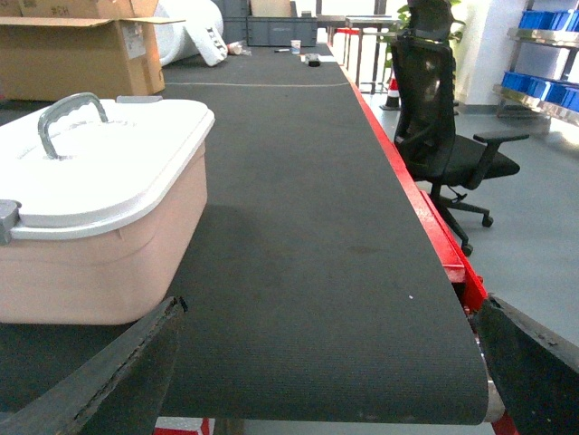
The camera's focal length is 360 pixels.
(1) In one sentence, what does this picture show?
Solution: A long dark work surface with red along its side holds a pinkish-beige container with a white lid and cardboard boxes, with a black office chair beside it and dark gripper fingers at the bottom corners.
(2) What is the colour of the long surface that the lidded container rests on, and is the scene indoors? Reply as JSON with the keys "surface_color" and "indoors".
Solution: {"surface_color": "dark grey", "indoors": true}
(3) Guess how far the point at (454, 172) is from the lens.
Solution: approx. 167.7 cm
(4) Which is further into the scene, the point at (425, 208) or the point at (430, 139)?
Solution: the point at (430, 139)
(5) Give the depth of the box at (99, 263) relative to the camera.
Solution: approx. 30.2 cm
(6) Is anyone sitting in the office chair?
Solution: No, it's empty.
